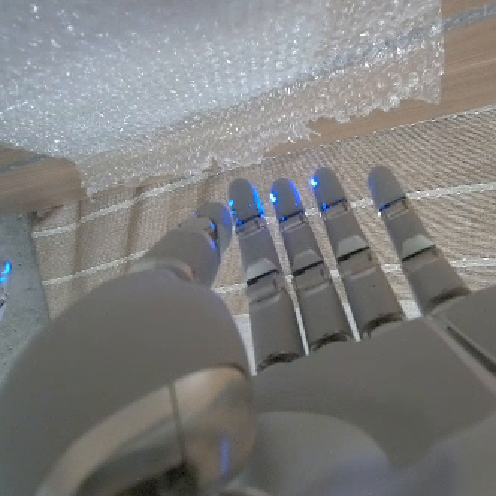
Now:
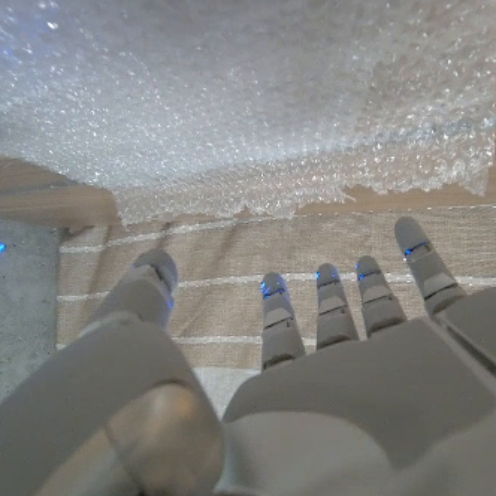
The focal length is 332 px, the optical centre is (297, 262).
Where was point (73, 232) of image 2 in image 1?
[42, 214]
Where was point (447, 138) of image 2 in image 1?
[401, 52]
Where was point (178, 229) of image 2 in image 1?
[150, 192]
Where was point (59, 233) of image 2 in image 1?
[27, 219]
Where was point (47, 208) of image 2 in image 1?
[10, 193]
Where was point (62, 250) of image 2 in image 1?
[35, 235]
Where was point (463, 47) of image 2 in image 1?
out of view
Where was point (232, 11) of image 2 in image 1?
out of view
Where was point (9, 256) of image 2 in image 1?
out of view
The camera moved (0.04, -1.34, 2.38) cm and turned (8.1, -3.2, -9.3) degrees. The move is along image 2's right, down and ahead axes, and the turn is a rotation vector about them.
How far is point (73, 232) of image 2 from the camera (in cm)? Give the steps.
Match in image 1: (42, 214)
Lens distortion: small
Corrected for the turn = (42, 214) rotated by (-8.1, 3.2, 9.3) degrees = (81, 225)
Parallax in x = 81 - 73 = 8 px, too small to triangulate
Estimated depth ≈ 81.6 cm
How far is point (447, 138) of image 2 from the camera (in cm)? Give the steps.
Match in image 1: (401, 52)
Lens distortion: small, but non-square pixels can throw off triangulation
Estimated depth ≈ 26.6 cm
